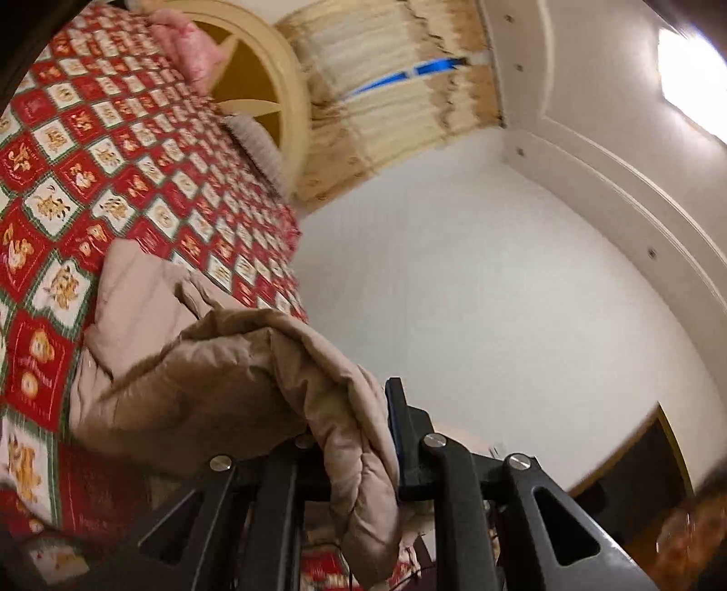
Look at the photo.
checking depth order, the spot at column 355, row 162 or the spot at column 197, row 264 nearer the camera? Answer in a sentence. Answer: The spot at column 197, row 264 is in front.
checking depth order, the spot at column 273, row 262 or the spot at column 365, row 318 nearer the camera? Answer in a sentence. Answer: The spot at column 273, row 262 is in front.
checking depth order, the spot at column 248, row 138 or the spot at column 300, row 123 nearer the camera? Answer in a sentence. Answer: The spot at column 248, row 138 is in front.
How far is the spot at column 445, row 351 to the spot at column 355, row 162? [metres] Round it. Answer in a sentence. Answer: The distance is about 1.4 metres.
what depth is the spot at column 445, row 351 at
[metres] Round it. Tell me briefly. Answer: Approximately 1.7 metres.
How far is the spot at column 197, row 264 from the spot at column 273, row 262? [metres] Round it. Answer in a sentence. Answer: It's about 0.6 metres.
